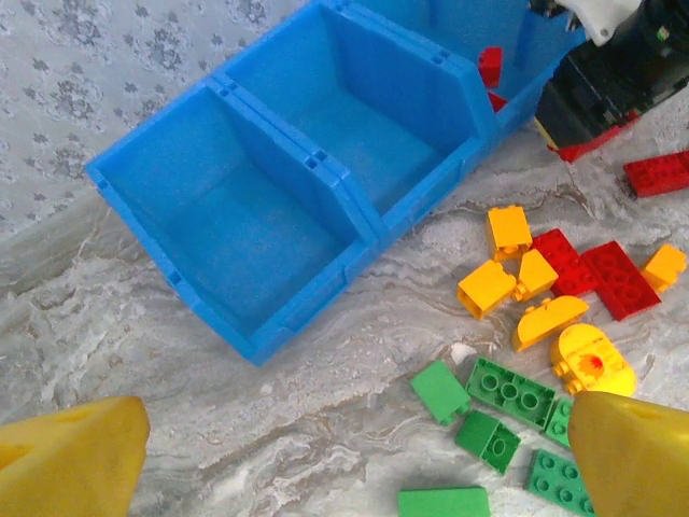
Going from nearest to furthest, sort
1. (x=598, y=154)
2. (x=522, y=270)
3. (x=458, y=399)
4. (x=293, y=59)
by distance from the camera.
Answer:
(x=458, y=399)
(x=522, y=270)
(x=598, y=154)
(x=293, y=59)

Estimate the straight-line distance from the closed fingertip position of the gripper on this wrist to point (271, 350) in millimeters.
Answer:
284

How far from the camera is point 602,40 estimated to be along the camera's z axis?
0.989ft

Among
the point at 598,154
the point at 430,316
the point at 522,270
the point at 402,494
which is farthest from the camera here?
the point at 598,154

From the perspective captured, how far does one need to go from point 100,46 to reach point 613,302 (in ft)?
1.836

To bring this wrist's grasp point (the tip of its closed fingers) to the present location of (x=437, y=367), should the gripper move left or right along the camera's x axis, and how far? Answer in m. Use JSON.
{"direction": "right", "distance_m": 0.069}

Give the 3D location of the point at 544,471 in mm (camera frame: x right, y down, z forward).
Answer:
(143, 156, 308)

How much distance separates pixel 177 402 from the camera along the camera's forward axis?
0.395 meters

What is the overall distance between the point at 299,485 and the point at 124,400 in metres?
0.304

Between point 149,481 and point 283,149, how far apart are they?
31.4cm

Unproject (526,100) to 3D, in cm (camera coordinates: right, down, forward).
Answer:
(17.7, -15.8, 41.8)

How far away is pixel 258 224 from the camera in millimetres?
463

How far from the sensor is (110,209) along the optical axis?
1.699 feet

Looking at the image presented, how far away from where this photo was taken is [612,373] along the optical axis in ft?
1.038

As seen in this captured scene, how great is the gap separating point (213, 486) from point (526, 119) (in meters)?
0.465

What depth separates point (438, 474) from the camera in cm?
33.4

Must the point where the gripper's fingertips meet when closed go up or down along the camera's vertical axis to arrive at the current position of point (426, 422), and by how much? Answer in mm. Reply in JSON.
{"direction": "down", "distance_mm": 102}

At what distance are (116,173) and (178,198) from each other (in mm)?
74

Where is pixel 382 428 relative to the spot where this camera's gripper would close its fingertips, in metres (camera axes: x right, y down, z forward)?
(0.027, 0.108, 0.263)

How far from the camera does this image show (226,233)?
0.465 metres

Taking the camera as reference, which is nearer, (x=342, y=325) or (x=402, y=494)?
(x=402, y=494)

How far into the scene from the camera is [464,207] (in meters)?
0.437

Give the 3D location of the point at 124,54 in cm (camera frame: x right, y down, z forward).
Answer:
(-24.8, -22.6, 46.0)

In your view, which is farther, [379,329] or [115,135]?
[115,135]

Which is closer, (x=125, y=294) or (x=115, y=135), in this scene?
(x=125, y=294)

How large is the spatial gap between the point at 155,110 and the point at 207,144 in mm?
127

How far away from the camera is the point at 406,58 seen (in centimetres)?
39.8
